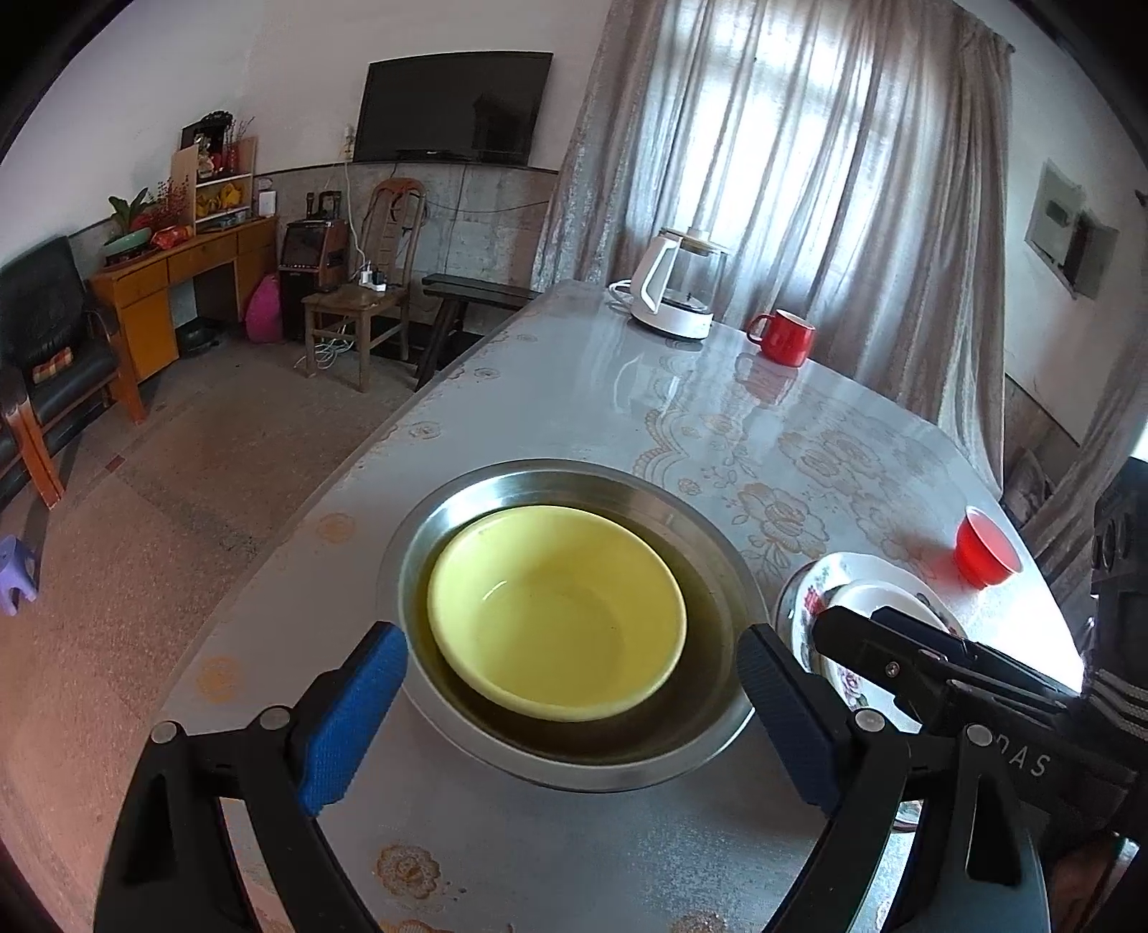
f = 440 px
Prompt: Determine the physical width of the shallow yellow bowl at [556, 610].
Response: about 11.4 cm

Prompt: The worktop at [574, 402] to the shallow yellow bowl at [556, 610], how far?
Response: about 24.6 cm

